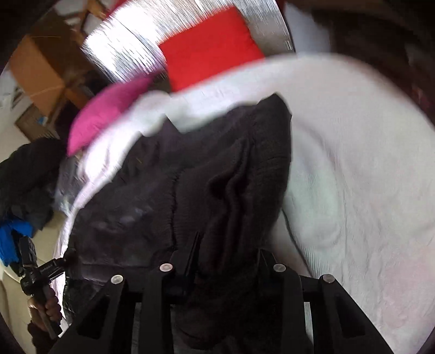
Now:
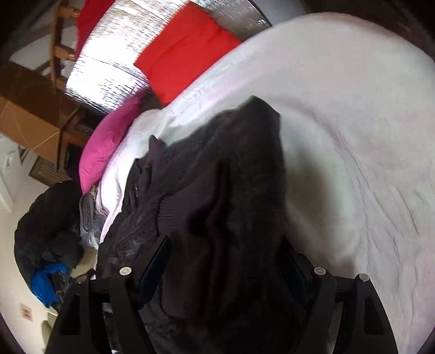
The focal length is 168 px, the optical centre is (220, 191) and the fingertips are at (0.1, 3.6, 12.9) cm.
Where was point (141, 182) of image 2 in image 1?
[146, 156]
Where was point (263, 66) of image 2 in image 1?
[284, 86]
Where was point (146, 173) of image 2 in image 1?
[154, 148]
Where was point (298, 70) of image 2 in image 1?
[314, 101]
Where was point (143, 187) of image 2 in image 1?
[147, 161]
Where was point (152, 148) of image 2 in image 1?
[165, 128]
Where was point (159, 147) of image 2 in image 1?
[172, 128]
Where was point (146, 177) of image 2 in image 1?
[152, 153]
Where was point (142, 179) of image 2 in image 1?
[147, 153]
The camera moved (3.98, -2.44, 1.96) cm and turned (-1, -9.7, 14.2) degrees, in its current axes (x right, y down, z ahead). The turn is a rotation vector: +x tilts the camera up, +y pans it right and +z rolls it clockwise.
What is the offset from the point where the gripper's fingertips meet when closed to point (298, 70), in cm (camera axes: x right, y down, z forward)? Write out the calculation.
Same point in image 1: (314, 101)
Lens distortion: significant, but it mostly cancels in the depth
Corrected for the turn = (314, 101) rotated by (1, 9.7, -14.2) degrees = (327, 61)
Parallax in x = 327 − 298 = 29 px
Pixels from centre = 327 − 220 = 107 px
Depth = (focal length × move right − pixels from centre × move ahead) / parallax = (168 × 3.98 − 107 × 1.96) / 29 = (668.64 − 209.72) / 29 = 458.92 / 29 = 15.8 cm
Right of the camera ≈ 10.3 cm
Down from the camera ≈ -15.7 cm
From the fingertips = (right, down, depth) − fingertips = (10.3, -15.7, 15.8) − (0.1, 3.6, 12.9) = (10.2, -19.3, 2.9) cm
Would the fingertips close on that exact spot? no
